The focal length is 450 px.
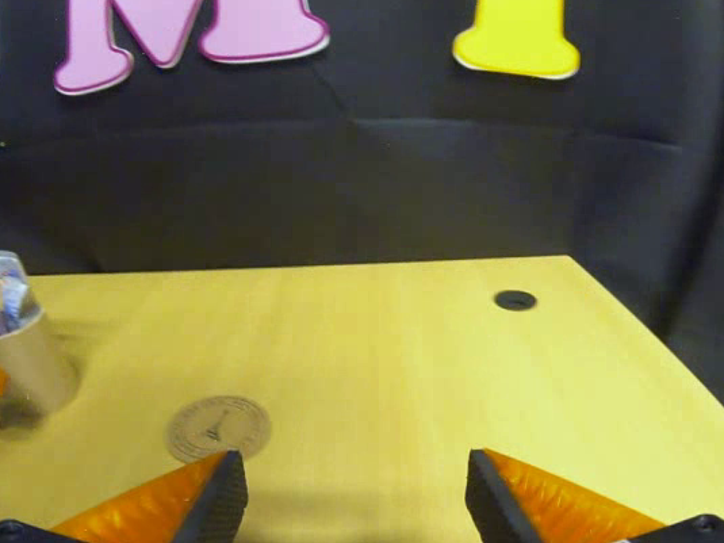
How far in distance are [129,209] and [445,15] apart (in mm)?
523

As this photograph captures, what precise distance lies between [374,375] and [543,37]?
1.622 ft

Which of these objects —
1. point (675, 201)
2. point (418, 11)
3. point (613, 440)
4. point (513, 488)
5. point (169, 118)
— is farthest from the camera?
point (675, 201)

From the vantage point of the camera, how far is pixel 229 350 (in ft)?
1.410

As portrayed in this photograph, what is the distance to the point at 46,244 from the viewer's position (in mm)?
599

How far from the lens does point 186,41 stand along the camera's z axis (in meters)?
0.428

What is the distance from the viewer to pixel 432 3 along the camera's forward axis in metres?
0.420

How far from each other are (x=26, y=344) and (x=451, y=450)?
37.6cm

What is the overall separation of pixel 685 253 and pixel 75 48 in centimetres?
97.1

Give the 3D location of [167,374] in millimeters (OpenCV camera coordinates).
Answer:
(-190, 115, 386)

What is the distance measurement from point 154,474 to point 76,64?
1.823 ft

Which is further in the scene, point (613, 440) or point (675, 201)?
point (675, 201)

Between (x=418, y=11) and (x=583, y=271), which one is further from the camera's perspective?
(x=583, y=271)

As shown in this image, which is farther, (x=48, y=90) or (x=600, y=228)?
(x=600, y=228)

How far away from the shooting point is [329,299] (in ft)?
1.730

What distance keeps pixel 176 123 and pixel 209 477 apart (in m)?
0.508

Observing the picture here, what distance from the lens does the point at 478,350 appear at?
0.411 m

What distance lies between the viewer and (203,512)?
9.9cm

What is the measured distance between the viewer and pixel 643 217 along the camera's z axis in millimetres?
558

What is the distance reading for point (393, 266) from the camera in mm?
614

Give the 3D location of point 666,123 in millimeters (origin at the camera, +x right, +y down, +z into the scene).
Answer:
(445, -240, 482)

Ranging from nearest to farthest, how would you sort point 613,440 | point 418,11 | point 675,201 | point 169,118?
point 613,440 < point 418,11 < point 169,118 < point 675,201

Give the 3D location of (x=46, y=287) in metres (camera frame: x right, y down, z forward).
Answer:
(-0.531, 0.032, 0.596)
